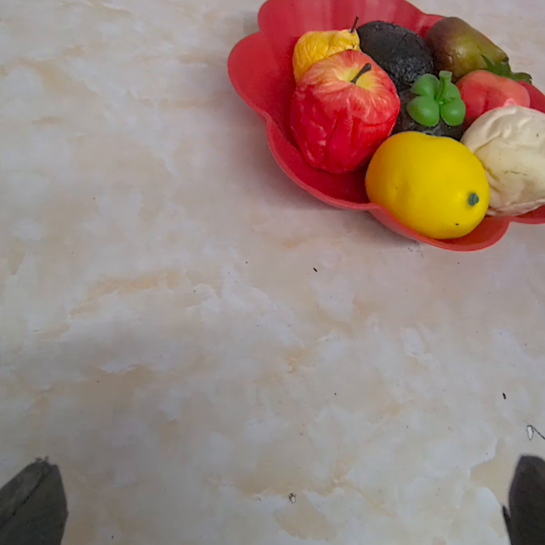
Question: Is the yellow lemon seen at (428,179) narrow enough to grasp if the fingers open to 6.4 inches?
Answer: Yep.

Question: In the wrist camera image, which vertical direction is the yellow lemon from the red scalloped fruit bowl seen at (294,12)? Reply with down or up.
Answer: Down.

Question: From the camera's view, does the red scalloped fruit bowl seen at (294,12) sit to the right or to the left of the brown-green fig?
Answer: Left.

Question: Keeping the yellow lemon where it is, which way must the red scalloped fruit bowl seen at (294,12) be moved to reach it, right or left?
Answer: Right.

Question: Tell me whether the brown-green fig needs to go down or up in the image to reach the yellow lemon.
Answer: Down.

